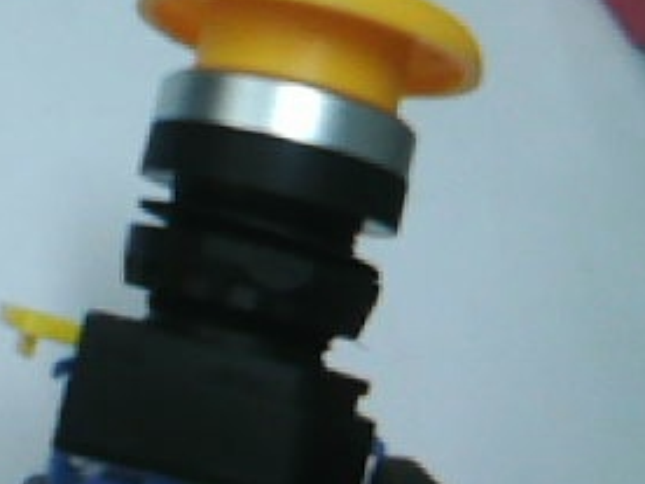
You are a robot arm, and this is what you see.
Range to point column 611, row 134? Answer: 291 mm from the camera.
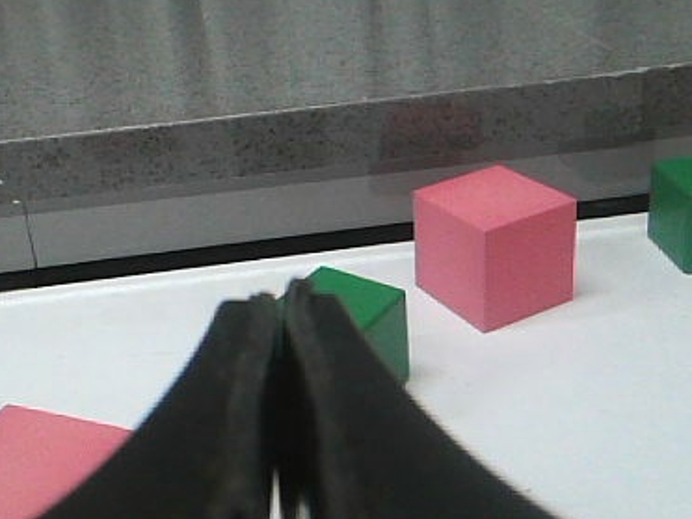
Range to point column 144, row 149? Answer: 519 mm from the camera.
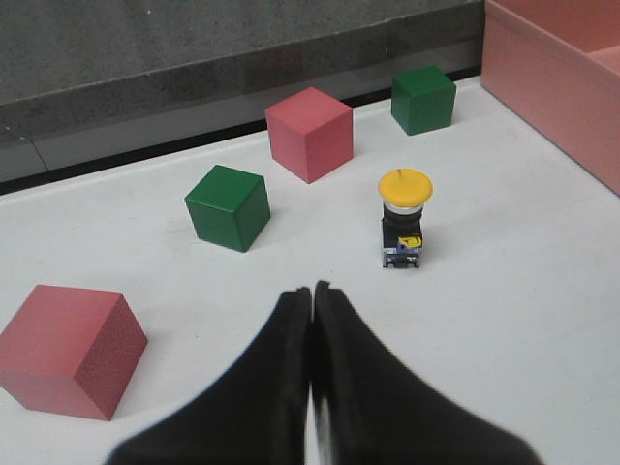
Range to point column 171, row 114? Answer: 497 mm from the camera.
